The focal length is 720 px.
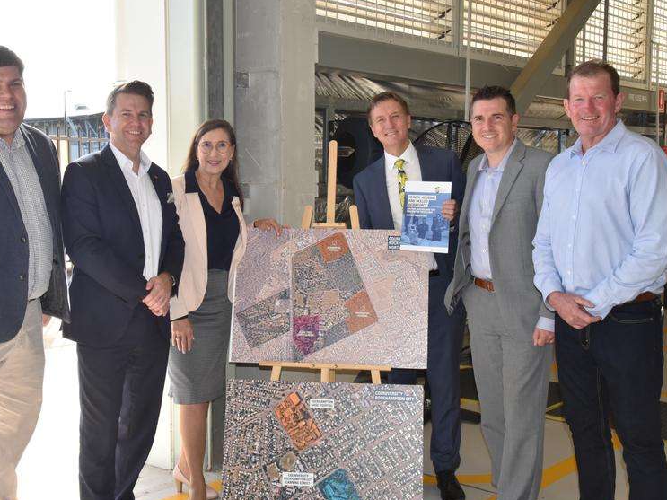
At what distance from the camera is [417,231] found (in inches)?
129

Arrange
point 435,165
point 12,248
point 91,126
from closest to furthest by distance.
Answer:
point 12,248, point 435,165, point 91,126

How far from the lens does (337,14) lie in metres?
5.41

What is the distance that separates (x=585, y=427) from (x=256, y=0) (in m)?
2.69

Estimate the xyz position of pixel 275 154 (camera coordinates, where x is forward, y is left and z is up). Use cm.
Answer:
(393, 32, 52)

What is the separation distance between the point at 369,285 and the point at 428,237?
13.5 inches

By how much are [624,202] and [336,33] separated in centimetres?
311

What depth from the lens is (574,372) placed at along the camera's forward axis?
2.93 meters

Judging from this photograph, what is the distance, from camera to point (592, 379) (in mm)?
2916

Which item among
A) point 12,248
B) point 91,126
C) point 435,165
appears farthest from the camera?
point 91,126

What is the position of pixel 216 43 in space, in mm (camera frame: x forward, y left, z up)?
(3772, 617, 1091)

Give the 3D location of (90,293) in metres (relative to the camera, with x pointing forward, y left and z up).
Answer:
(2.88, 0.98, -0.17)

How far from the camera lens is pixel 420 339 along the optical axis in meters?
3.27

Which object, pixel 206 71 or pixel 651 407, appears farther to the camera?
pixel 206 71

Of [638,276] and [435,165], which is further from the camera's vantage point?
[435,165]

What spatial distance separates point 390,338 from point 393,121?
3.44 feet

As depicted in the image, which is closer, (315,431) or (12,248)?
(12,248)

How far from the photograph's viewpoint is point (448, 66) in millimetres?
6217

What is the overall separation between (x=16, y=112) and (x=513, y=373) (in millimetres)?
2279

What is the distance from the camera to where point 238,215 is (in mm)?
3386

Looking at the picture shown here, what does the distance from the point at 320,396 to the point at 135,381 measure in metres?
0.80

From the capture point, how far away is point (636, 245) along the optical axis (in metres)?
2.64

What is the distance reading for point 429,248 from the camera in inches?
129
